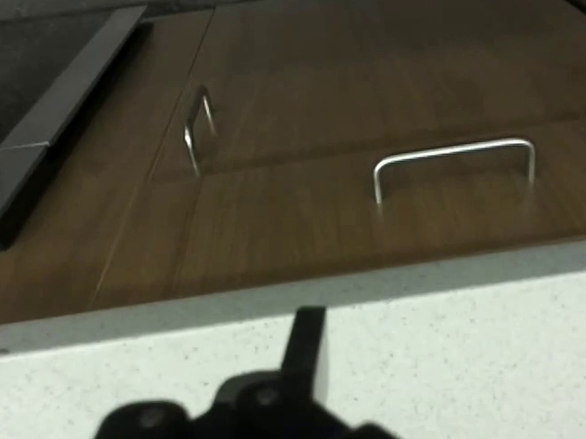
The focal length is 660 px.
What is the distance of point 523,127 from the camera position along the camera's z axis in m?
0.49

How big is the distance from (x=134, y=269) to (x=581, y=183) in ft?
0.94

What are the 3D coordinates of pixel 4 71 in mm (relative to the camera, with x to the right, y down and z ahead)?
(-317, -164, 788)

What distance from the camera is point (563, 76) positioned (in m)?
0.56

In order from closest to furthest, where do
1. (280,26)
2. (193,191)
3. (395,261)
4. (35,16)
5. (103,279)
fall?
1. (395,261)
2. (103,279)
3. (193,191)
4. (280,26)
5. (35,16)

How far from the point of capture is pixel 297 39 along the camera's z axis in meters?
0.81

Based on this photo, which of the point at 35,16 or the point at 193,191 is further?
the point at 35,16

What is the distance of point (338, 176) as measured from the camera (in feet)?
1.57

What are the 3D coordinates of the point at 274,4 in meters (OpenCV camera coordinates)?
(-0.024, -0.312, 0.982)

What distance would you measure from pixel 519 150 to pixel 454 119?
0.293 ft

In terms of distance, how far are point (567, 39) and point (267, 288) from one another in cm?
46.6

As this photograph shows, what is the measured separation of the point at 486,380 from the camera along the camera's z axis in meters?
0.36

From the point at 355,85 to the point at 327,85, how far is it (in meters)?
0.03

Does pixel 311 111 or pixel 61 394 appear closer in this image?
pixel 61 394

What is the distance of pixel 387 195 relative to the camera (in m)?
0.44

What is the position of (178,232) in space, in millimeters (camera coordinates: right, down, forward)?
(-75, 9, 452)

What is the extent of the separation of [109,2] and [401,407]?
957mm

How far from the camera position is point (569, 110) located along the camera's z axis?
50.3 centimetres

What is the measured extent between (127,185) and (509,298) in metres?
0.32

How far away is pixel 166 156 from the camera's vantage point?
1.866ft

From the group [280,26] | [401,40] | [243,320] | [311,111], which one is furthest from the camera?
[280,26]

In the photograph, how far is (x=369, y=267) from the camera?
376 mm

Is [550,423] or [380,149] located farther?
[380,149]
